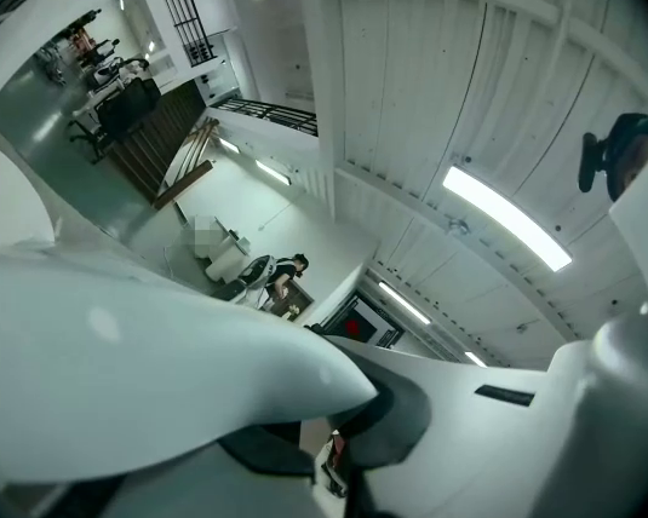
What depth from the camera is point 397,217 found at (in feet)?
8.230

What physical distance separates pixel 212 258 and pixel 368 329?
14.737ft

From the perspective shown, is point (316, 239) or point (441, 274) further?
point (316, 239)

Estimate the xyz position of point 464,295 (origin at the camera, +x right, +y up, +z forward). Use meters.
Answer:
(2.254, -0.611, 2.566)

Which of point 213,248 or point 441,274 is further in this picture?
point 213,248

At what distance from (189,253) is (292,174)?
2602 mm

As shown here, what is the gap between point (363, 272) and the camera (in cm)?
417.2

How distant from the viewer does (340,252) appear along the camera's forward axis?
126.09 inches

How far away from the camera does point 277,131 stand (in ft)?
9.453

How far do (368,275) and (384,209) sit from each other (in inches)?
83.90

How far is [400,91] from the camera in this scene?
122.0cm

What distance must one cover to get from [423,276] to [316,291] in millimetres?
1888

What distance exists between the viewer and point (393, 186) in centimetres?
212.2

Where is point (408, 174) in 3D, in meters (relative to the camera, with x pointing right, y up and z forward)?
(0.977, 0.944, 1.879)

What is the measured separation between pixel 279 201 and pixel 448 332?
4.504 metres

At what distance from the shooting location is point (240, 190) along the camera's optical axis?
3.962 metres

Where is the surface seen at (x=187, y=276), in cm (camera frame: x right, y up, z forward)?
(-182.9, -25.9, 208.9)

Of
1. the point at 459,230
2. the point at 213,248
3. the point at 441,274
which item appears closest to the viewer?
the point at 459,230

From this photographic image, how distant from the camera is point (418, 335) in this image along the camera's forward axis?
14.624ft

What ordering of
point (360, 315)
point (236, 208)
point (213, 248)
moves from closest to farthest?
point (213, 248) → point (236, 208) → point (360, 315)

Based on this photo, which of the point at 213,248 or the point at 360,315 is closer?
the point at 213,248

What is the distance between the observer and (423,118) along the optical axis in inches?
50.65

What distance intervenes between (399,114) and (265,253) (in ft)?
9.508
